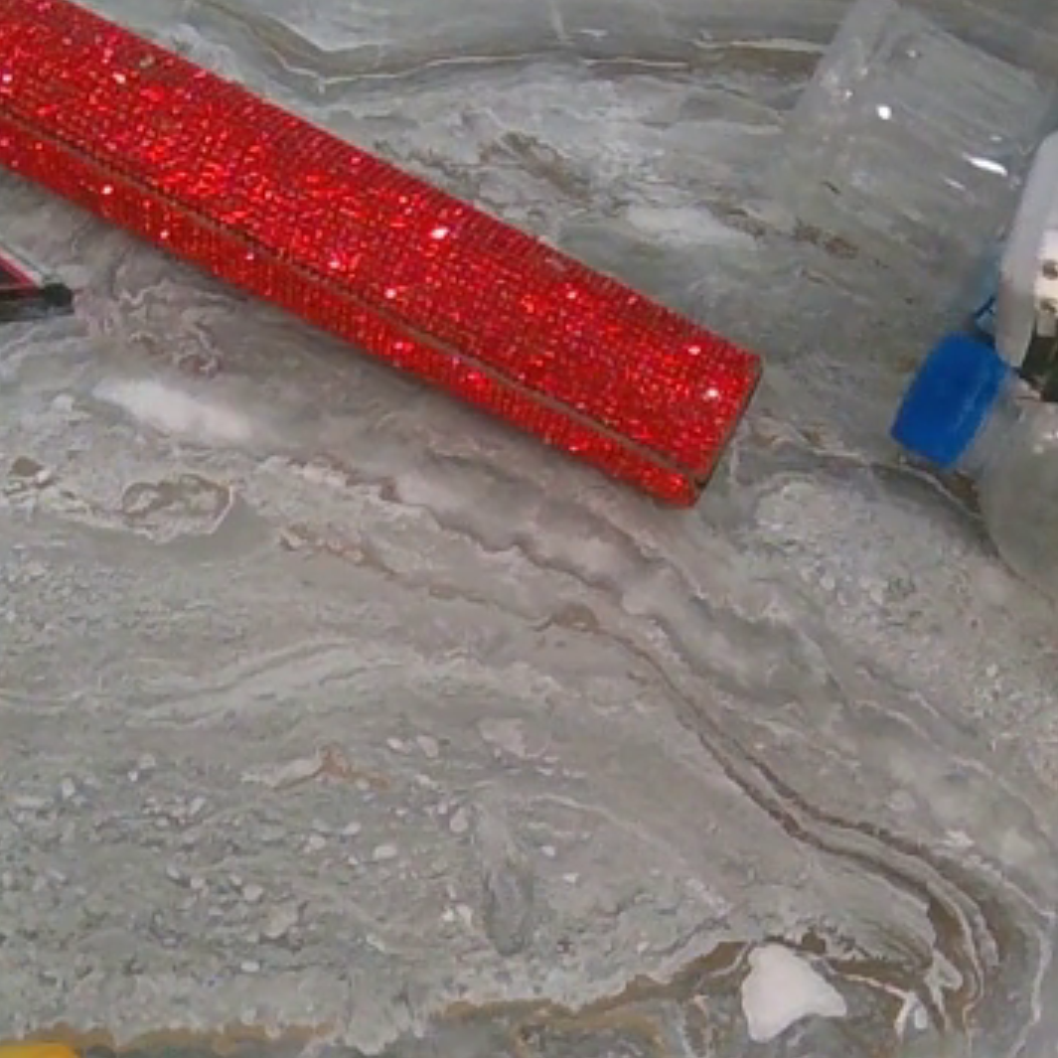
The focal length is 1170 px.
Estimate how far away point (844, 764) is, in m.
0.260
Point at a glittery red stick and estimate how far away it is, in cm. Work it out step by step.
Pixel: (40, 84)
Edges: (292, 307), (369, 156)
Size in the image = sqrt((369 - 292)^2 + (307 - 156)^2) = 169 px
True size ≈ 3.7 cm
Depth = focal length * true size / size in the image = 1170 * 3.7 / 169 = 25.6 cm
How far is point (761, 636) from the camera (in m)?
0.271
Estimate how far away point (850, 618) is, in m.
0.281
